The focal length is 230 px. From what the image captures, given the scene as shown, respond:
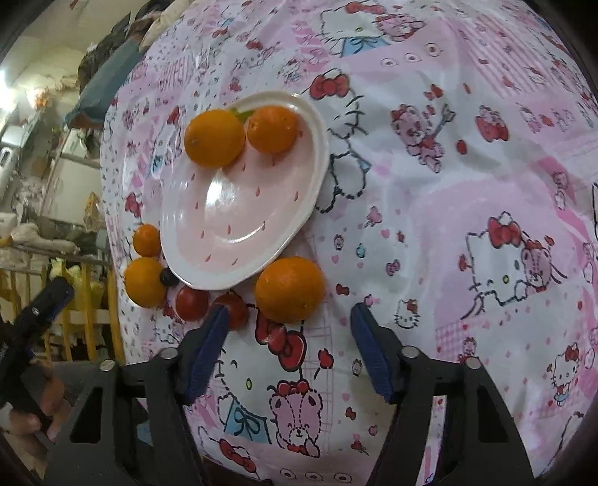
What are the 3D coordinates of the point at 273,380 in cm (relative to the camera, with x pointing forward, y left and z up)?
(15.3, 1.2, -9.8)

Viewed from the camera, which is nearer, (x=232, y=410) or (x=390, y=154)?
(x=390, y=154)

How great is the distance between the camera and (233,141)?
0.655 ft

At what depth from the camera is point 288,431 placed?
5.23 inches

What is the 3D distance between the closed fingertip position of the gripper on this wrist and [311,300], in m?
0.014

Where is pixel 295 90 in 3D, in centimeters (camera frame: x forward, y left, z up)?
(18.7, -0.5, 15.4)

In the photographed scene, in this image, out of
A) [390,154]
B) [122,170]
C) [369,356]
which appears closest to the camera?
[369,356]

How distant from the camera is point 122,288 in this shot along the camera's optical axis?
0.287 metres

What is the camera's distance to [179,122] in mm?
280

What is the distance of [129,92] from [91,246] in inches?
79.34

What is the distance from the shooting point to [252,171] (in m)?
0.210

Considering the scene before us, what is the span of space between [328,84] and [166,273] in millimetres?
255

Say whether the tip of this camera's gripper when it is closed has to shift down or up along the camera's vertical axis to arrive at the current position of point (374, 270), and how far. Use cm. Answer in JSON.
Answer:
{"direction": "up", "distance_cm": 2.4}

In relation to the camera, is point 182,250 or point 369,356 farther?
point 182,250

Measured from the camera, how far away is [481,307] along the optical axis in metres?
0.093

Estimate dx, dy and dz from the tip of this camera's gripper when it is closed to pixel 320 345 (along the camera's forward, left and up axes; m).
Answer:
(0.013, -0.019, -0.027)

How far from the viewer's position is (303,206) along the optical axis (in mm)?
147

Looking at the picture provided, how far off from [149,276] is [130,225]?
0.412ft

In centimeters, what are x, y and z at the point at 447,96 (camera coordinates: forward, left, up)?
(10.9, -11.3, 10.9)

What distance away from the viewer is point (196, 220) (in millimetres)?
235

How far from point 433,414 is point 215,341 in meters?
0.125

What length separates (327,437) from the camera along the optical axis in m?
0.115

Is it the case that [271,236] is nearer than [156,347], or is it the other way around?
[271,236]

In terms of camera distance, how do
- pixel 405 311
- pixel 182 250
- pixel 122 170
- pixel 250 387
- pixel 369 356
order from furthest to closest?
pixel 122 170 → pixel 182 250 → pixel 250 387 → pixel 405 311 → pixel 369 356

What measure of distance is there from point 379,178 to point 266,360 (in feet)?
0.502

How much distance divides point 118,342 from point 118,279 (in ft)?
4.115

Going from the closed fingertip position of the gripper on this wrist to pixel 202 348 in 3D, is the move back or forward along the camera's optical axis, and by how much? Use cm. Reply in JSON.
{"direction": "back", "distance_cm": 4.8}
